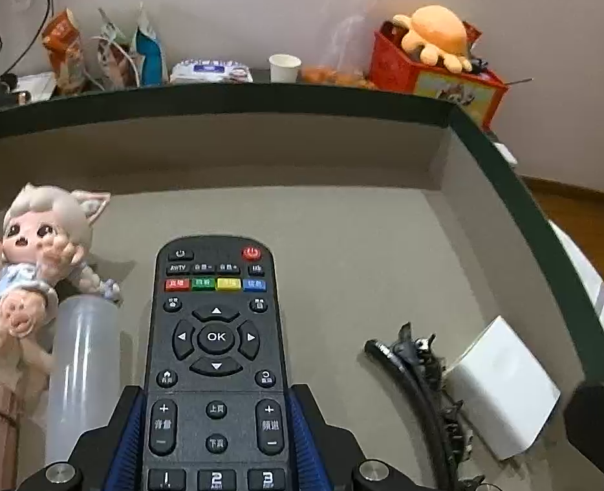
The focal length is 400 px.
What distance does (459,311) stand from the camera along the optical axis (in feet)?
0.632

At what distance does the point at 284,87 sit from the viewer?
0.200m

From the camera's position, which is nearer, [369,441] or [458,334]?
[369,441]

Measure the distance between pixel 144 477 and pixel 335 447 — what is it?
0.050 m

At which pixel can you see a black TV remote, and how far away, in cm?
(215,438), 9.4 cm

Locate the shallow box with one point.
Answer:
(209, 99)

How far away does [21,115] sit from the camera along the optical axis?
6.44 inches

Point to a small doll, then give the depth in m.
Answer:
(40, 262), 0.117 m

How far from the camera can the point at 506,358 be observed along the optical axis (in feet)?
0.497

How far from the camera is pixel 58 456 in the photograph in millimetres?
96

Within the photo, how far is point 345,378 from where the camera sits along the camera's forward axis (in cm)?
15.8

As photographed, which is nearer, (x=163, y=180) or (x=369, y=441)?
(x=369, y=441)

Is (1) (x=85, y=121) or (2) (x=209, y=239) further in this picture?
(1) (x=85, y=121)

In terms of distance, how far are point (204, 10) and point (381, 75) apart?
0.477 meters

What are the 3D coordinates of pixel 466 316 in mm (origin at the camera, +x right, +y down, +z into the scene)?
(87, 33, 192)

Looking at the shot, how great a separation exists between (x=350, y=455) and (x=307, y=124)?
17.5cm

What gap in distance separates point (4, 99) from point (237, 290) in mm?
912

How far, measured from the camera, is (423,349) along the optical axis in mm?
158

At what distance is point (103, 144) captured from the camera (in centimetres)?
18.8

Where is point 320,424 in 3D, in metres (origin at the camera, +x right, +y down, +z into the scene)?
(0.006, 0.045, 0.094)
